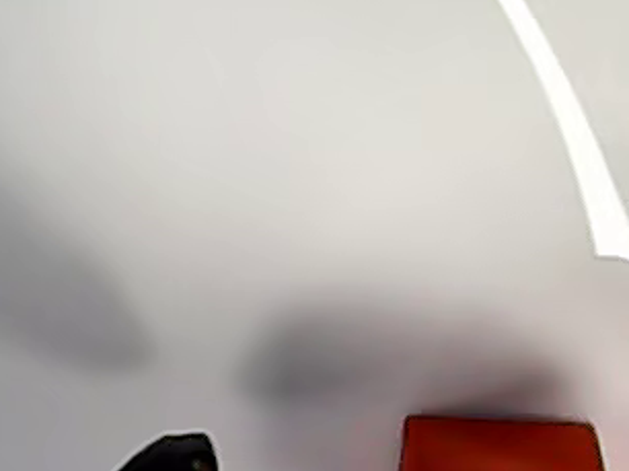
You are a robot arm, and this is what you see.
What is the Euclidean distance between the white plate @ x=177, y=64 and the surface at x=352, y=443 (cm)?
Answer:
4.7
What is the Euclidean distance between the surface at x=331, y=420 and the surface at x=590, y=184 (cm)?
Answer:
3.8
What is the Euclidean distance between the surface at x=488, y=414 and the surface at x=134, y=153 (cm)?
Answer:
4.7
